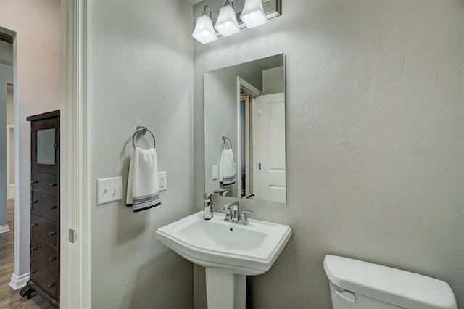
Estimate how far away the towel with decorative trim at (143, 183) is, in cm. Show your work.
Edges: (137, 147), (137, 211)
Real size ≈ 33.9 cm
Size in pixels = 211 − 147 = 64 px
Focal length ≈ 210 px
Depth = focal length × real size / size in pixels = 210 × 33.9 / 64 = 111.2 cm
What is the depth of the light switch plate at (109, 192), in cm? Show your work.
Edges: (109, 177), (109, 202)
Real size ≈ 12.3 cm
Size in pixels = 202 − 177 = 25 px
Depth = focal length × real size / size in pixels = 210 × 12.3 / 25 = 103.3 cm
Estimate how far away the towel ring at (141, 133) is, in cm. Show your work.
Edges: (131, 139), (155, 139)
Real size ≈ 13.2 cm
Size in pixels = 155 − 131 = 24 px
Depth = focal length × real size / size in pixels = 210 × 13.2 / 24 = 115.5 cm
